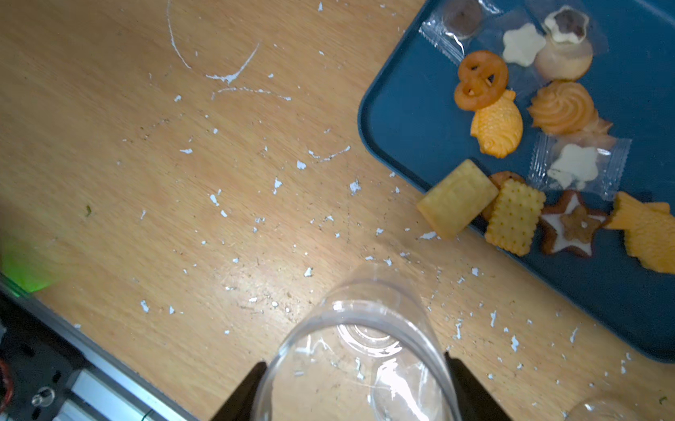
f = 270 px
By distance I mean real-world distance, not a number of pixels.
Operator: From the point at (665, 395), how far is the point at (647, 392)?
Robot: ~0.013 metres
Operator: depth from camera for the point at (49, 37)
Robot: ~0.277 metres
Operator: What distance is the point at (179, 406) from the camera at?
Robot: ~0.240 metres
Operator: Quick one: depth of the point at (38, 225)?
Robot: ~0.267 metres
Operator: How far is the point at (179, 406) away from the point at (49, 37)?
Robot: ~0.340 metres
